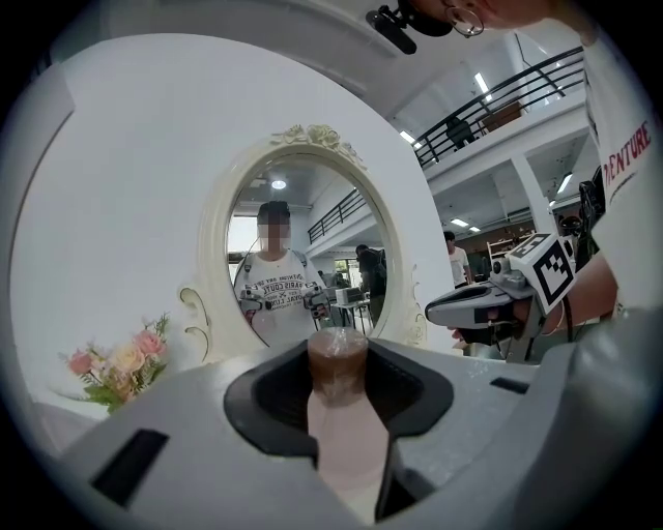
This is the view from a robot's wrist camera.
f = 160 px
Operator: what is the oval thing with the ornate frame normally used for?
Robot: it's a mirror, used for looking at your reflection.
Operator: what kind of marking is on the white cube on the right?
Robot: a black and white square marker pattern
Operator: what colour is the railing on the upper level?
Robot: black
Operator: Of the two, the brown cap at (337, 354) and the spot at pixel (415, 260), which one is farther back?
Robot: spot at pixel (415, 260)
Operator: How far apart, point to point, are the brown cap at (337, 354) and the spot at pixel (338, 127)? Report lengths in inches. Number only.
Robot: 26.3
Operator: I'd like the distance from the camera to the spot at pixel (358, 203). Report lengths in inches. Number only.
Robot: 19.6
Operator: By how much does the camera's distance to the spot at pixel (445, 174) exceed its distance to the spot at pixel (415, 321)? Report lengths in inches. Number only.
Robot: 63.2
